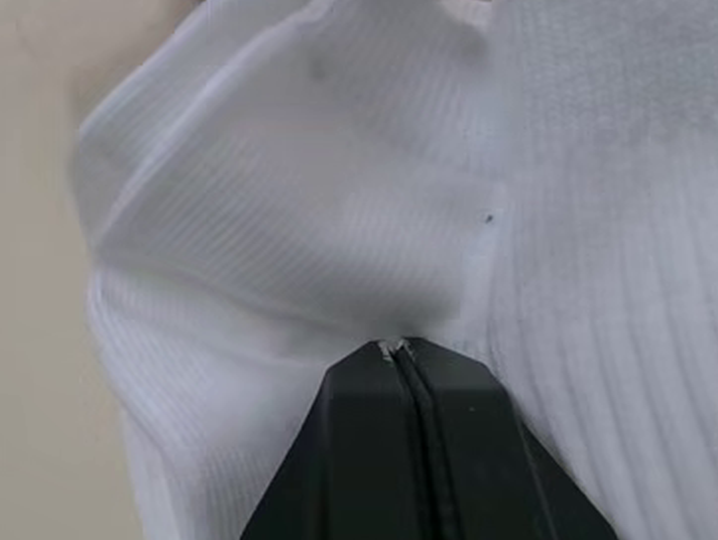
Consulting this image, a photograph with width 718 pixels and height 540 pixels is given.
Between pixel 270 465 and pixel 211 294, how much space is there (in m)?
0.025

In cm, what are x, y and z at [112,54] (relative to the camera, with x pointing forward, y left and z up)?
(19.5, 6.3, 5.4)

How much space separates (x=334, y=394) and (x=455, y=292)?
0.085 ft

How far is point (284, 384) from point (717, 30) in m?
0.062

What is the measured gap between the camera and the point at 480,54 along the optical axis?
0.329 feet

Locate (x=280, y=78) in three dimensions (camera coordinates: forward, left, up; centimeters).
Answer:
(10.1, 1.0, 2.5)

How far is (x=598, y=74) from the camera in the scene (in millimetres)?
89

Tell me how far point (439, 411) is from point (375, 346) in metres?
0.019

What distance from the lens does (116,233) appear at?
100mm

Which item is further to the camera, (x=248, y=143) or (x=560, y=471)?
(x=248, y=143)

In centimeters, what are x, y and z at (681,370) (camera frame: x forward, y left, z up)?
(7.5, -3.1, -1.0)

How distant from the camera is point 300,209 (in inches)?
3.86

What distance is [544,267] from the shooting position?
3.50 inches

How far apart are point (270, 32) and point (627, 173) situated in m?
0.048

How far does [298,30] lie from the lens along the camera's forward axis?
0.329 feet

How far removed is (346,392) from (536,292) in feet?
0.087

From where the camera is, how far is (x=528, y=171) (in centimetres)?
9.6

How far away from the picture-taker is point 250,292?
0.098m

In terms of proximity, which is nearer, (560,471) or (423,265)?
(560,471)

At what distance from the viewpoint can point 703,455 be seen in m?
0.070
